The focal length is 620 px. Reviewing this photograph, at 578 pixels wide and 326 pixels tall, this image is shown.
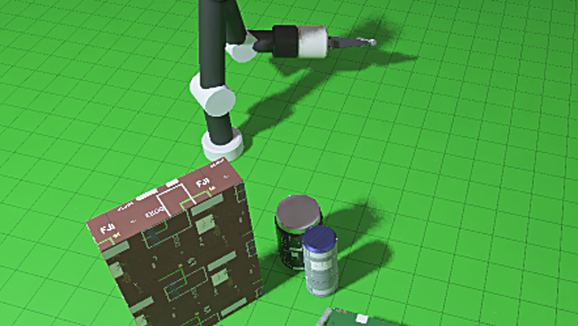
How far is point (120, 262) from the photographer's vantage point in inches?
31.50

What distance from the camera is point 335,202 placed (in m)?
1.16

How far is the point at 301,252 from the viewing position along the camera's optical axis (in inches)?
40.09

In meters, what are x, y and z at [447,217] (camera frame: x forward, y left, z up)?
(1.117, -0.292, -0.101)

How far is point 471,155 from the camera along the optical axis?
122.0 centimetres

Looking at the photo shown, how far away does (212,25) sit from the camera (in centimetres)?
104.9

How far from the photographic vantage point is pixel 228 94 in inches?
45.12

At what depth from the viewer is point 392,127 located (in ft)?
4.23

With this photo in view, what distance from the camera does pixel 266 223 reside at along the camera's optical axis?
3.744 feet

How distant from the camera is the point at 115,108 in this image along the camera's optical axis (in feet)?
4.55
